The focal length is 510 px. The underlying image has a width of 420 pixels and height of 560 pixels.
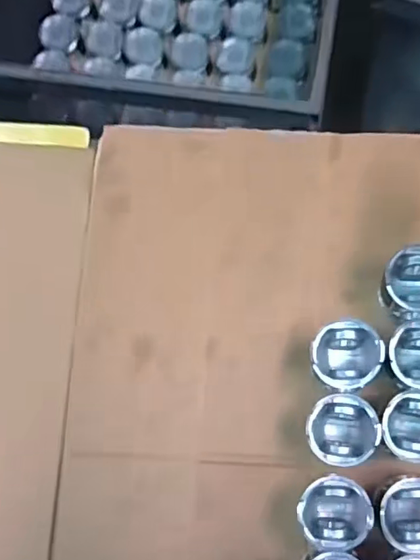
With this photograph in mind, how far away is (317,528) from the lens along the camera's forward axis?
0.526 metres

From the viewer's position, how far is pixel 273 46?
1.319m

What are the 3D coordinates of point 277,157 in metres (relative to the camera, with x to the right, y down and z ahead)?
(0.102, -0.152, 0.726)

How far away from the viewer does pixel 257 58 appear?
1.365 metres

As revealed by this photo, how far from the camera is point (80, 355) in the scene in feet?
2.340

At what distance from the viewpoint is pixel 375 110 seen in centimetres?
113.5

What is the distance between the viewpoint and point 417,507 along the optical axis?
21.33 inches

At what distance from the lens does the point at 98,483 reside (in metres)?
0.652

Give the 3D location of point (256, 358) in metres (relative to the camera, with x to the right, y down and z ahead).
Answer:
(0.066, 0.111, 0.657)

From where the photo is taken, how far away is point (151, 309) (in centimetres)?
71.5

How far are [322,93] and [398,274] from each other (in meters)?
0.409

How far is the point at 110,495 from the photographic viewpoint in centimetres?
64.5

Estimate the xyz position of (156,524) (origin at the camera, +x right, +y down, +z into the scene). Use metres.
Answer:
(-0.065, 0.322, 0.623)
